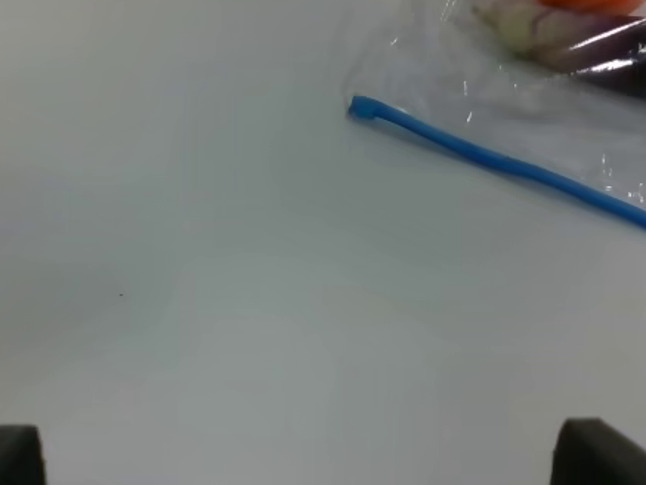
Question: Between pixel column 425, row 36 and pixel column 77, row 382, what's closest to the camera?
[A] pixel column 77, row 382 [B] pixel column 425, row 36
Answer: [A]

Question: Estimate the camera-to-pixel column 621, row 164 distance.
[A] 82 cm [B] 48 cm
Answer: [B]

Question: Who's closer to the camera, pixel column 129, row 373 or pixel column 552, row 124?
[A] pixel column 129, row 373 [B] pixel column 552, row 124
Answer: [A]

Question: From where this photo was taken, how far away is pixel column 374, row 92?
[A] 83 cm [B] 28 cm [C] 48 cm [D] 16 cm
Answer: [C]

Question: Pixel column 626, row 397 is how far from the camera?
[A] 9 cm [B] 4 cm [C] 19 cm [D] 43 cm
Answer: [D]

